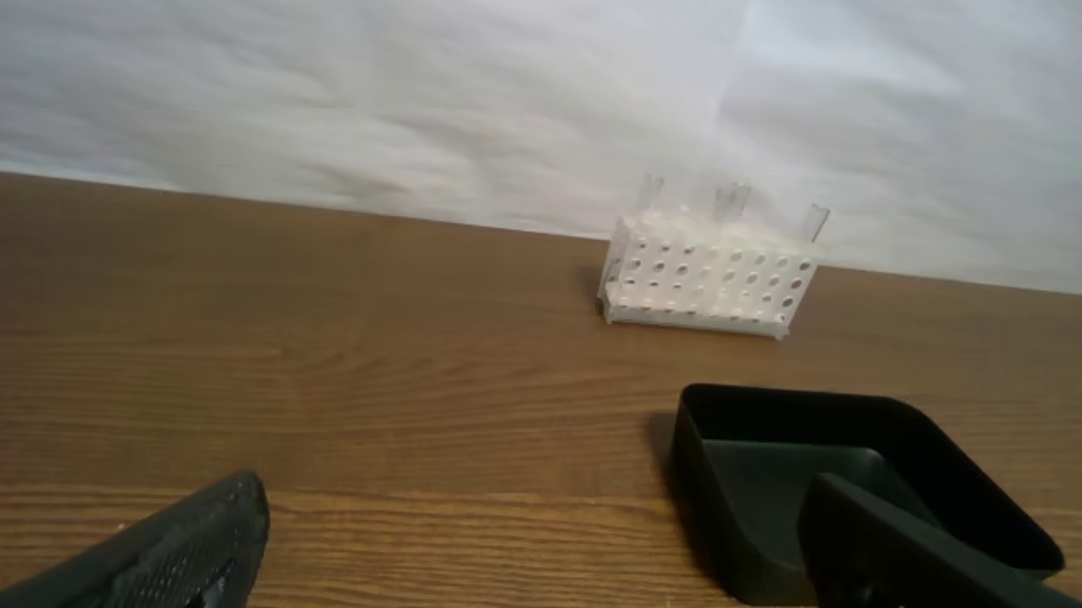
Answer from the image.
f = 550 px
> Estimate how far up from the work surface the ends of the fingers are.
The tips are 174 mm up.
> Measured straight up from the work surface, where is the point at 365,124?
It's 99 mm up.
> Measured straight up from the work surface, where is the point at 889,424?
Its height is 29 mm.
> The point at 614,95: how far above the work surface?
It's 166 mm up.
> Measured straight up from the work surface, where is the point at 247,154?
It's 50 mm up.
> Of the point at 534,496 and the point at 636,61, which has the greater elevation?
The point at 636,61 is higher.
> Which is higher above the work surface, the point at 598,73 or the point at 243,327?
It's the point at 598,73.
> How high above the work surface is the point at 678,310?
Its height is 19 mm.
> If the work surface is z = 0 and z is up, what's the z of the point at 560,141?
Its height is 110 mm.
